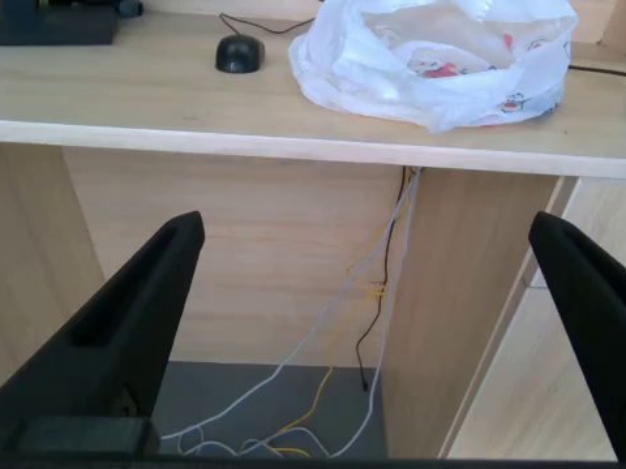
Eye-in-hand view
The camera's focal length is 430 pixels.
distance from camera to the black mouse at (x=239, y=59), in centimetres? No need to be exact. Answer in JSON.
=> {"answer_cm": 47}
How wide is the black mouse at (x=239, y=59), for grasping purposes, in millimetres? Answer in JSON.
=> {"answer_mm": 52}
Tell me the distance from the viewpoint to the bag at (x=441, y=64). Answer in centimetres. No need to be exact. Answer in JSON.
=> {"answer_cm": 46}
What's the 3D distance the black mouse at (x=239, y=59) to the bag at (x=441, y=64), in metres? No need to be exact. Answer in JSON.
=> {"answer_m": 0.22}
